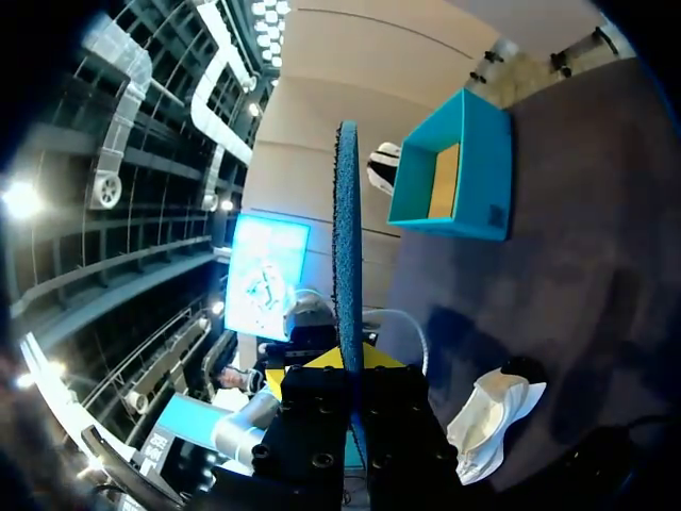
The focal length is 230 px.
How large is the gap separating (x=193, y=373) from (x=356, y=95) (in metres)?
7.67

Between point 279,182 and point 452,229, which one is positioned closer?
point 452,229

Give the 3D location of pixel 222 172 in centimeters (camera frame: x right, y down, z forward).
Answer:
(-395.6, -264.9, 546.0)

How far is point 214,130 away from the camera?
3.70 metres

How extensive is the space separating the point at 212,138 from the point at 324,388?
5.79 m

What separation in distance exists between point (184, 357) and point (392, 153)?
270.34 inches

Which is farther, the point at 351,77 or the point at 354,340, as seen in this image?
the point at 351,77

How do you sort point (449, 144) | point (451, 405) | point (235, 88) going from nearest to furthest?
point (451, 405)
point (449, 144)
point (235, 88)

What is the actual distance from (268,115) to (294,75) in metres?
0.52

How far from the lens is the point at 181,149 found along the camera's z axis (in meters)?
3.56

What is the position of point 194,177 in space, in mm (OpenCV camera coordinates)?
(-4128, -2163, 4339)

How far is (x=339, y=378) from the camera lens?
0.262ft

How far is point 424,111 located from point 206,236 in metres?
6.60

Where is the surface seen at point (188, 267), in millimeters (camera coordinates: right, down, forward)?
(-4435, 157, 4763)

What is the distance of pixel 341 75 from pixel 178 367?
7.15m

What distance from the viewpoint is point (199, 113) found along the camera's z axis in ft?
9.77

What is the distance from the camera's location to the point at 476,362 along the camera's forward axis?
0.39m

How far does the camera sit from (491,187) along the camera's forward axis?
0.35m

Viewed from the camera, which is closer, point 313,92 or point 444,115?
point 444,115

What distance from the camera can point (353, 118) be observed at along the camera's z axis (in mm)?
1801

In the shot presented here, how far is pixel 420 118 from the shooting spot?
1884 millimetres

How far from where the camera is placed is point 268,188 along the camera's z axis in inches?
72.90

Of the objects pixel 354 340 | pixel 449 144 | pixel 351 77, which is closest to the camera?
pixel 354 340
